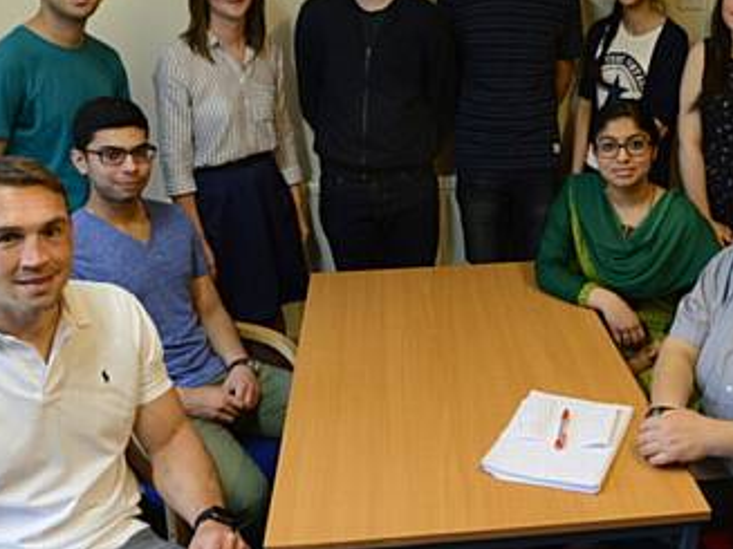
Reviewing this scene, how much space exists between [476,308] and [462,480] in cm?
79

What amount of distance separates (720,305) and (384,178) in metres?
1.34

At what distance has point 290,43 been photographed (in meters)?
3.24

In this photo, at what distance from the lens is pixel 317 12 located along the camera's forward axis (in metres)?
2.88

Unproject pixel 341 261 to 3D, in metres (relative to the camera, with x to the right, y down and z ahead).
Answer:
(-0.08, -0.05, 3.08)

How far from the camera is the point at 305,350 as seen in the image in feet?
6.83

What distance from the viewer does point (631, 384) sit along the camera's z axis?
5.99 feet

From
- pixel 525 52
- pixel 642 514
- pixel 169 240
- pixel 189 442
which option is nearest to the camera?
pixel 642 514

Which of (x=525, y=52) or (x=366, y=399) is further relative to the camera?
(x=525, y=52)

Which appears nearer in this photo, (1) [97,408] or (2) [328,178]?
(1) [97,408]

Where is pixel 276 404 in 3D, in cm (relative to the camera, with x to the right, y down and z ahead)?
(-22, 32, 234)

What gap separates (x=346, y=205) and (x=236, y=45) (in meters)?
0.59

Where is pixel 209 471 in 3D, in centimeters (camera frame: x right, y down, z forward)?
(-29, 37, 178)

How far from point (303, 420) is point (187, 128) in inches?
49.8

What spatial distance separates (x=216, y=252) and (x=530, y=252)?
104 cm

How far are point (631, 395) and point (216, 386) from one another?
3.43ft

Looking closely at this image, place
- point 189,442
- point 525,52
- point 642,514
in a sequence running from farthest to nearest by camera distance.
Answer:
point 525,52, point 189,442, point 642,514

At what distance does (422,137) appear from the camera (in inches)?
114

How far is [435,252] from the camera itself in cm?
309

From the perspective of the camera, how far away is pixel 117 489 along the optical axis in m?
1.73

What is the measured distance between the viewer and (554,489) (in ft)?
4.91

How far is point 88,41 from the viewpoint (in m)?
2.65
